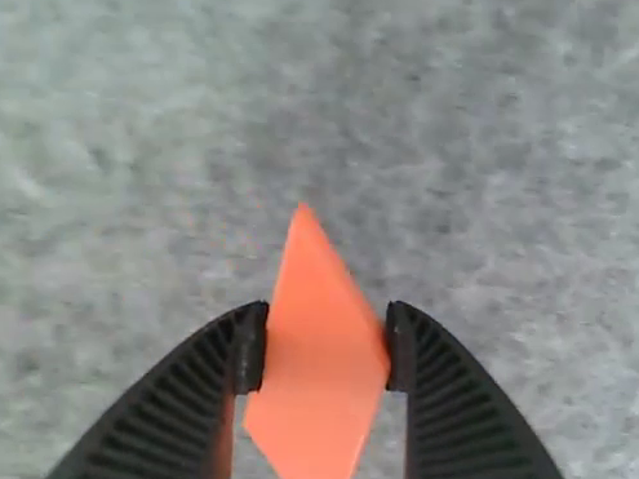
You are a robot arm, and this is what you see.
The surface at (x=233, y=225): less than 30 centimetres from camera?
yes

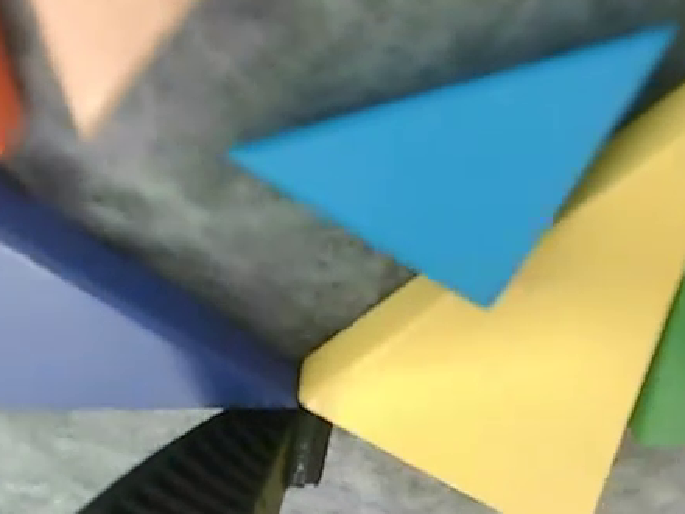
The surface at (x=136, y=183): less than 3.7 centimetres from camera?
no

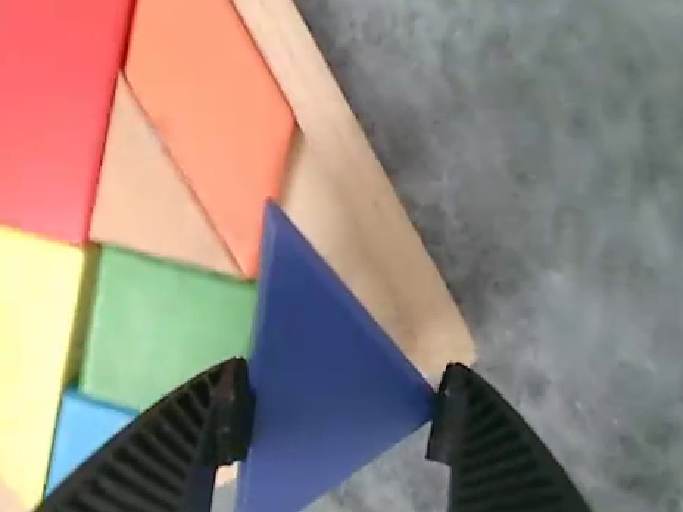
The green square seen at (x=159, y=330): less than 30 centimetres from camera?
yes

